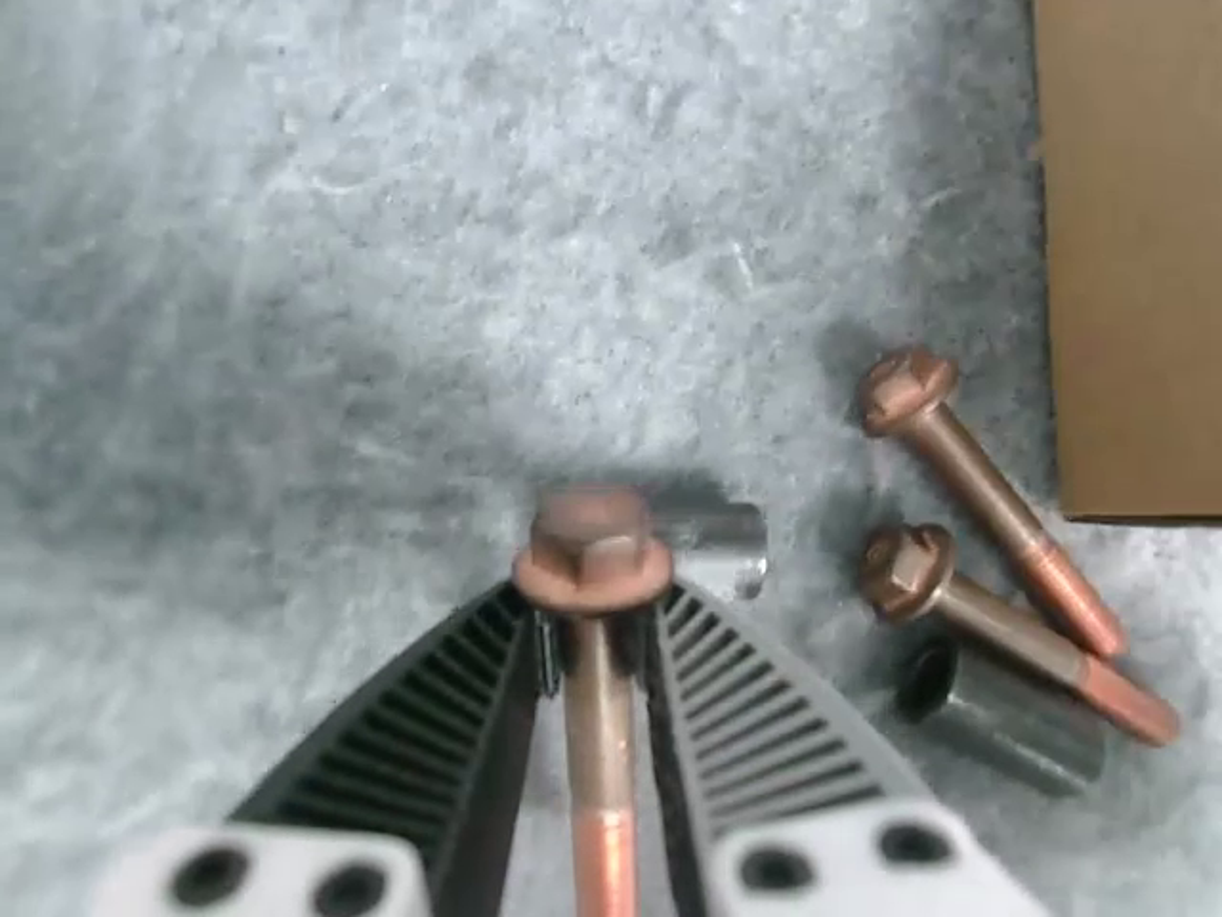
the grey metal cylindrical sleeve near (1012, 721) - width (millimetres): 17
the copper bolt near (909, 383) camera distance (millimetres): 157
